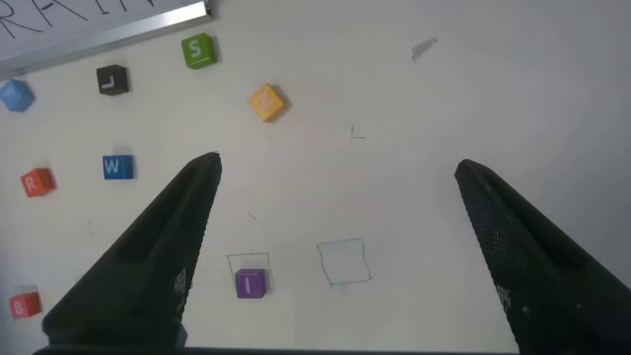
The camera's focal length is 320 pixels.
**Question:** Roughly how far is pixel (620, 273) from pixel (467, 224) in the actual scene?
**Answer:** 5.5 in

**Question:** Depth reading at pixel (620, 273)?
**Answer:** 11.5 in

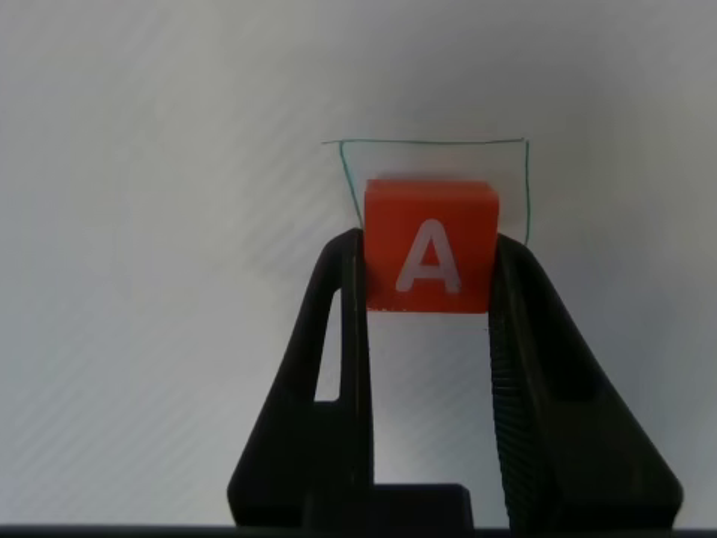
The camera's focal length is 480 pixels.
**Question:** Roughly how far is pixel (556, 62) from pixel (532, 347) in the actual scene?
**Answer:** 2.9 in

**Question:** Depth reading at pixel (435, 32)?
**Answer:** 4.5 in

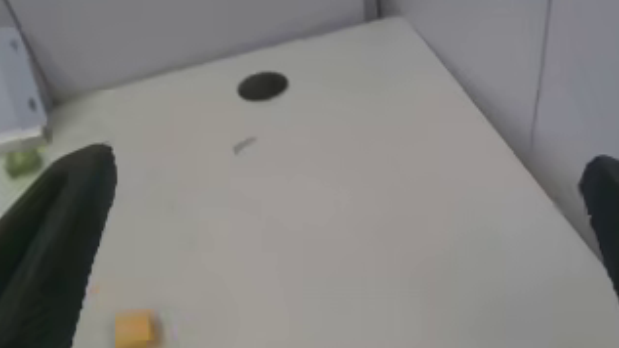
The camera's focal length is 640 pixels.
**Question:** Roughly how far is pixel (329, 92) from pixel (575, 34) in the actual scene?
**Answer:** 11.3 in

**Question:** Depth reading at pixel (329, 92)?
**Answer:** 27.9 in

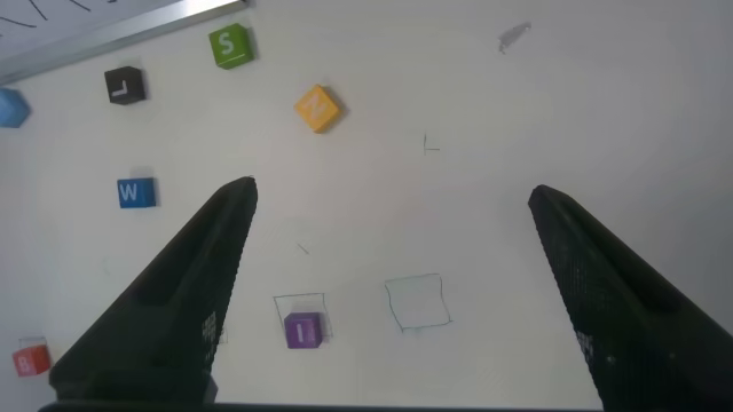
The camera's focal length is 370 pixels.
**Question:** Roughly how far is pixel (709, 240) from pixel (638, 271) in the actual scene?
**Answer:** 10.9 in

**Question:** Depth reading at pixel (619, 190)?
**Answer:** 11.3 in

